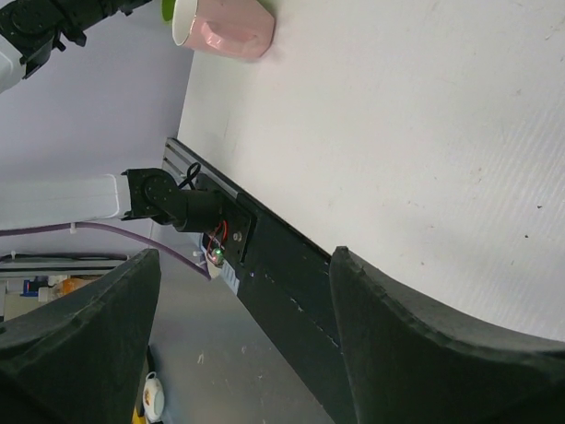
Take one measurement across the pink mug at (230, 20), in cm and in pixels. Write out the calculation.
Actual span ≈ 12.8 cm
Endpoints: (175, 9), (274, 30)
Apparent span = √((274 - 175)² + (30 - 9)²) = 101 px
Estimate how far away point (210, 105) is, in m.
0.662
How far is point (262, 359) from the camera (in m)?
0.485
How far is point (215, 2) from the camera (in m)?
0.448
